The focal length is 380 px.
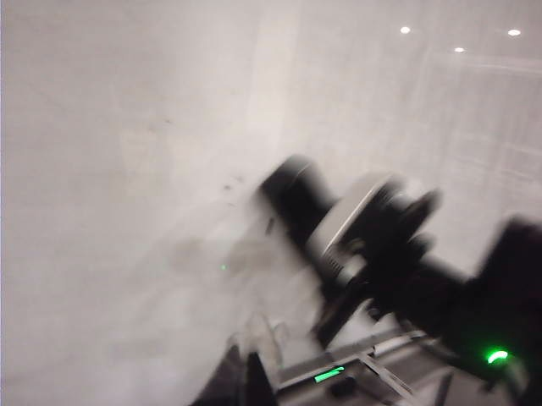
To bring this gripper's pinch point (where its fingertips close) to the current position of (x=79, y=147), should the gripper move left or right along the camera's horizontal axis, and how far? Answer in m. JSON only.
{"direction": "left", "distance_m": 0.115}

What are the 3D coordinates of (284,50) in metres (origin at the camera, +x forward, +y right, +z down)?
(0.295, 0.005, -0.118)

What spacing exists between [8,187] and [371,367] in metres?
0.465

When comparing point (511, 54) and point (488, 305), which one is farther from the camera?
point (511, 54)

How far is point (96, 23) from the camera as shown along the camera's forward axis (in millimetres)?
222

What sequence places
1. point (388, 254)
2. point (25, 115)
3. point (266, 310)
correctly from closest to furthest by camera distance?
point (25, 115)
point (388, 254)
point (266, 310)

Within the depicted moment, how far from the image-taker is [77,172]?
0.810 feet

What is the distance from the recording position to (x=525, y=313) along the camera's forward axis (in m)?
0.247

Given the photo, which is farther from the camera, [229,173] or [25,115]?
[229,173]

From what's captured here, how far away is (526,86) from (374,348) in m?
0.409

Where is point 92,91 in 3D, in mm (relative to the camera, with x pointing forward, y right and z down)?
(234, -112, -68)

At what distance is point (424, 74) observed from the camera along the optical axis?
1.291ft

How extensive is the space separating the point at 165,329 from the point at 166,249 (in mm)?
78

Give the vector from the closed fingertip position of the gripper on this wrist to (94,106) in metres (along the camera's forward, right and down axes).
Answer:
(0.143, -0.104, -0.098)

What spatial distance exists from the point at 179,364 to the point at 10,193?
0.209 meters

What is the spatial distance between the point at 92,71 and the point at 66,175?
67 mm

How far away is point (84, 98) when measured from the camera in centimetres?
23.4

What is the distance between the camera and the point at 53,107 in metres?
0.227

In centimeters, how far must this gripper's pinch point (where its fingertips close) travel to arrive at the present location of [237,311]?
28.6

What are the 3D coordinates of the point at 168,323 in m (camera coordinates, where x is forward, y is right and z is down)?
(0.331, -0.094, 0.103)

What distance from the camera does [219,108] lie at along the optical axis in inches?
11.16

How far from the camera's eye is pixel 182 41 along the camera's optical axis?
0.252 m

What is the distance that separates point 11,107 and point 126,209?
0.092m

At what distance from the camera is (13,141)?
222mm

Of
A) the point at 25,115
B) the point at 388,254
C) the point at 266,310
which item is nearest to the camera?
the point at 25,115

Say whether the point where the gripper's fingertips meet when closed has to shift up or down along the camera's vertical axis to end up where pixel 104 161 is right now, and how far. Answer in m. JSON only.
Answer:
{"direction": "up", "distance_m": 0.066}
